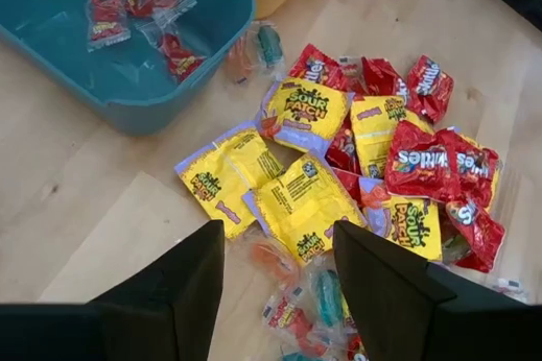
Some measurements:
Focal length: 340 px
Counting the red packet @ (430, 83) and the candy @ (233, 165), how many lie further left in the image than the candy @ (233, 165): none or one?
None.

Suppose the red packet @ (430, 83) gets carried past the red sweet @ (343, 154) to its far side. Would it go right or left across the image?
Left.

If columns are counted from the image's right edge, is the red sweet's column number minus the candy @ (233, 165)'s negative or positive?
Negative.

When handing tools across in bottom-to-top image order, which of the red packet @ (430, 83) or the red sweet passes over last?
The red packet.

